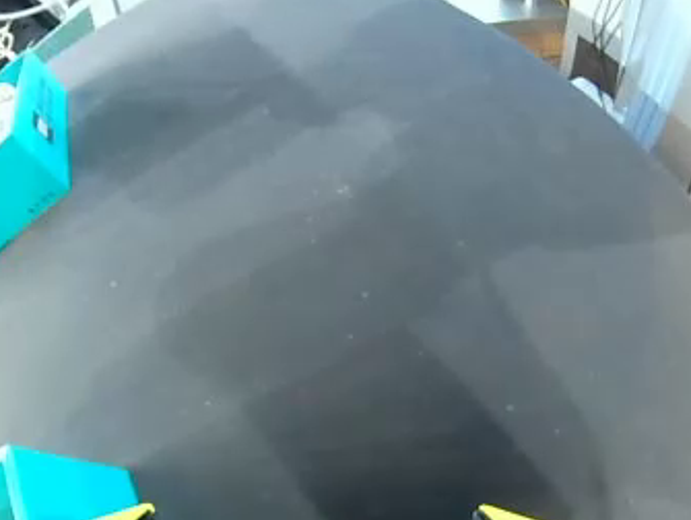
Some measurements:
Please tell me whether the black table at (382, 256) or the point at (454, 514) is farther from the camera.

black table at (382, 256)

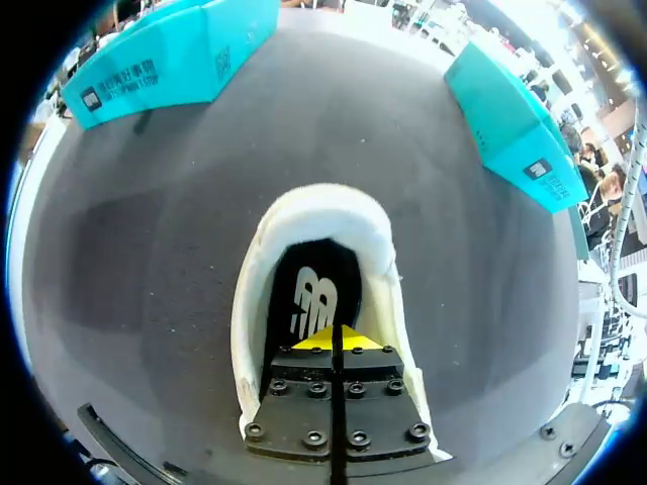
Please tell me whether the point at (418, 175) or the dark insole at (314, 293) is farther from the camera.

point at (418, 175)

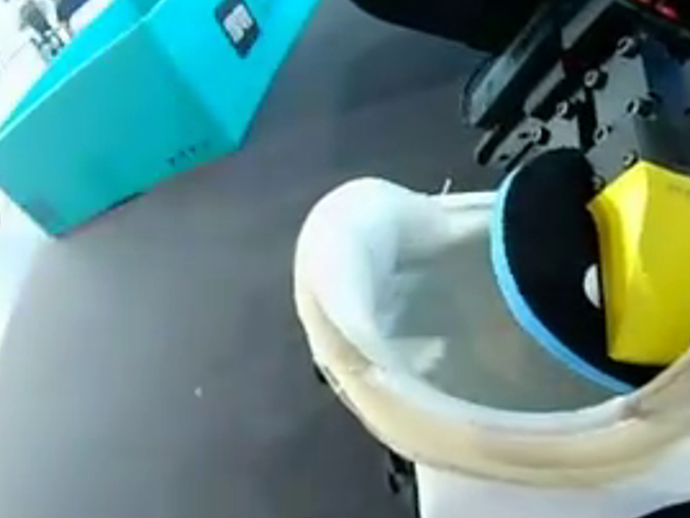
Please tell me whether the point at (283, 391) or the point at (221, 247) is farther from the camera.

point at (221, 247)

